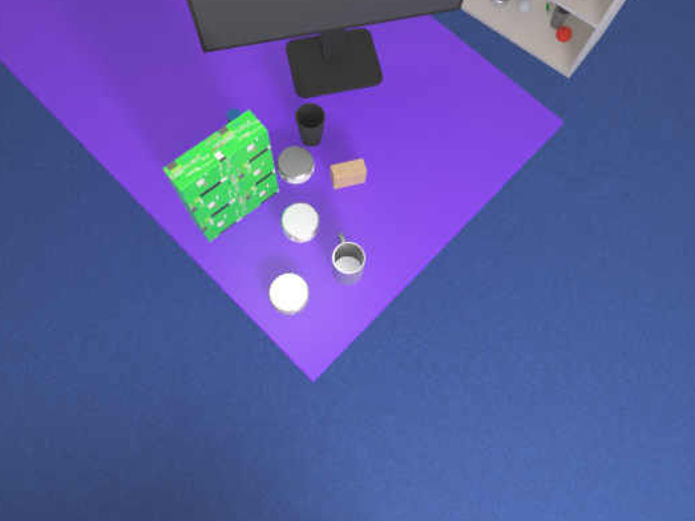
- distance between the box at column 348, row 173 and the spot at pixel column 297, row 59 (feet): 1.2
- est. distance the spot at pixel column 308, row 208 to the can at column 289, row 294 (feet): 0.6
- the can at column 289, row 294/the spot at pixel column 378, row 318 farther from lens: spot at pixel column 378, row 318
